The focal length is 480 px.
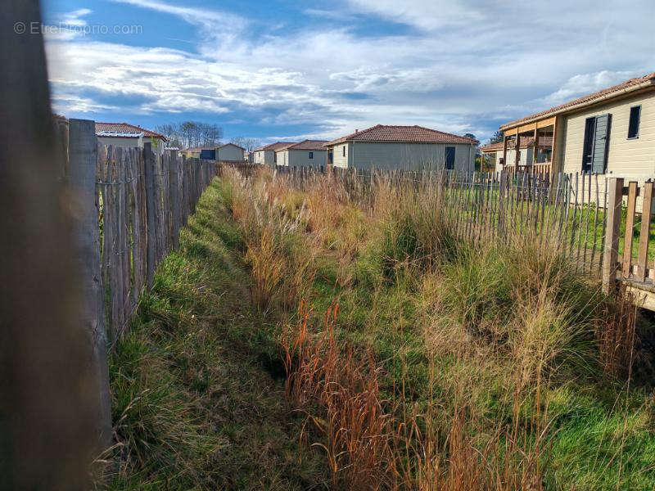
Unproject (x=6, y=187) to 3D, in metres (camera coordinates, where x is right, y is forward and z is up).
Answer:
(-0.96, 1.44, 0.17)

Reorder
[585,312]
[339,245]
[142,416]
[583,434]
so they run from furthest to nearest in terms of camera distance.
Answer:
1. [339,245]
2. [585,312]
3. [583,434]
4. [142,416]

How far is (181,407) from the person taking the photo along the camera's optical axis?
259cm

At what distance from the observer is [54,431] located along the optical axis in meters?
1.73

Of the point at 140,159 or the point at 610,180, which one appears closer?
the point at 140,159

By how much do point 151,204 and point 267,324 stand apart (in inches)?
57.6

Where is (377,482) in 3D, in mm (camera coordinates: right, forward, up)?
(267, 2592, -1280)

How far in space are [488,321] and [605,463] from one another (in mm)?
1687

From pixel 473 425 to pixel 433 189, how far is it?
4426mm

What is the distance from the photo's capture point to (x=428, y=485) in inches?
85.7

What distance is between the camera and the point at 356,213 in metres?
9.12

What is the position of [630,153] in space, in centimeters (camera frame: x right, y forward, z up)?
(798, 1262, 242)

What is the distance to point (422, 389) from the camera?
3.78 meters

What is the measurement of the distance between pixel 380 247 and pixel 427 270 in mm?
762

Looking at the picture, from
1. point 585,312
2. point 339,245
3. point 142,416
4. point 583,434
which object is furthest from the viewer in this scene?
point 339,245

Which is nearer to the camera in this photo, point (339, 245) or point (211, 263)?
point (211, 263)

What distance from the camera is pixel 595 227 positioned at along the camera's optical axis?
205 inches

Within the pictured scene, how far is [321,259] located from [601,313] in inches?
135

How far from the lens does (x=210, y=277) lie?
185 inches

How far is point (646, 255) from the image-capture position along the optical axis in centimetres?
472

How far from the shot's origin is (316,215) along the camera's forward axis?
901 cm

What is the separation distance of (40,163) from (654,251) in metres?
8.33

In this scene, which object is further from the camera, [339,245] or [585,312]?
[339,245]
